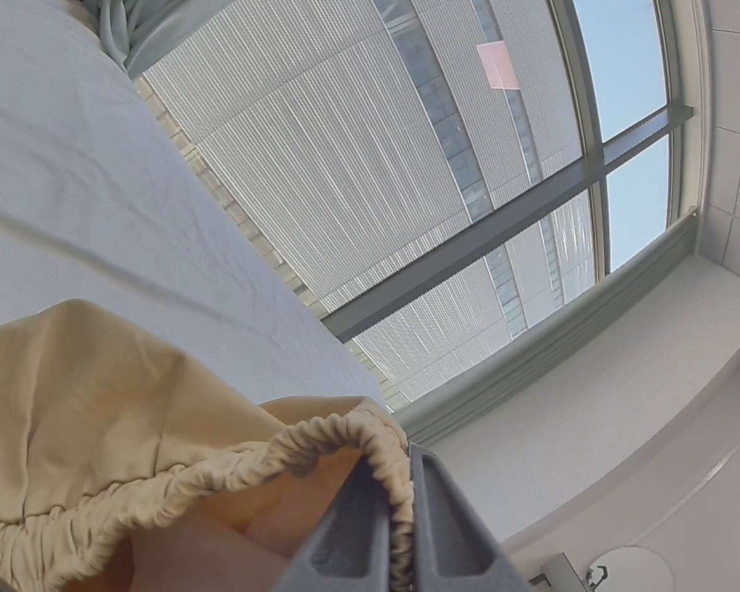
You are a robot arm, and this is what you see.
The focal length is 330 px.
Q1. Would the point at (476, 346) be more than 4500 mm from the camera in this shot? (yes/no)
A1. No

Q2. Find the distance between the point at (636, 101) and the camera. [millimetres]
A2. About 1403 mm.

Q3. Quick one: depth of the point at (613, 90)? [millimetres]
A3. The point at (613, 90) sits about 1327 mm away.

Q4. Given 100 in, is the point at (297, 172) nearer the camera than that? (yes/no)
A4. Yes

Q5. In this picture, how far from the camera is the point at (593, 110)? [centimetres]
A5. I'd estimate 130.5 cm.

